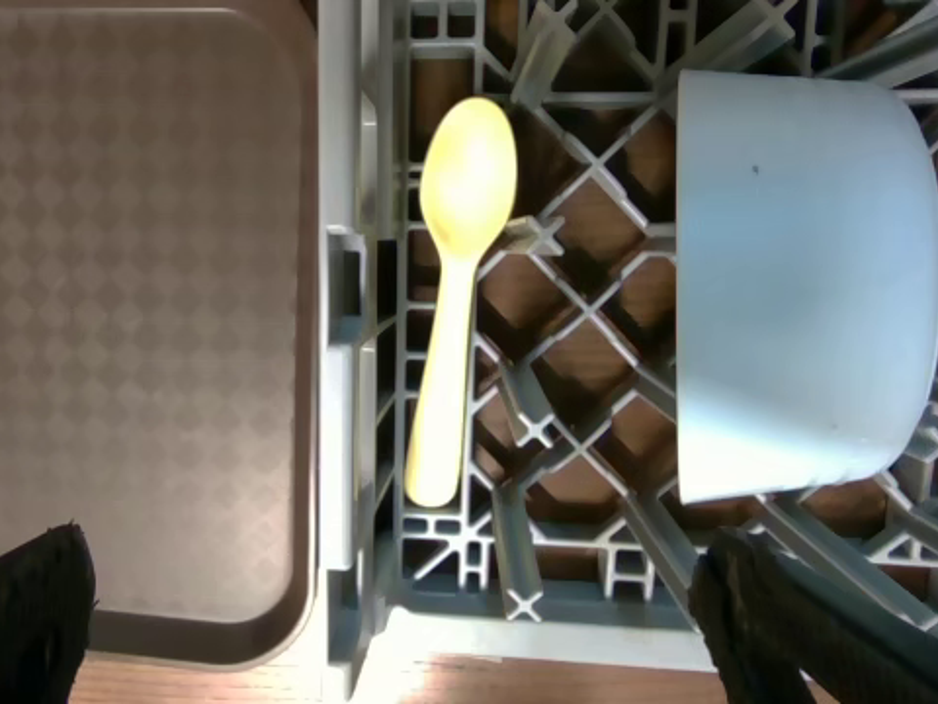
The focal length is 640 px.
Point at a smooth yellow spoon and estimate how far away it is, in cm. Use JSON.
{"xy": [468, 169], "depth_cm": 21.2}
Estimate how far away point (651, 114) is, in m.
0.226
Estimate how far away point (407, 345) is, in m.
0.252
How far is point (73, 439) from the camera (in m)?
0.290
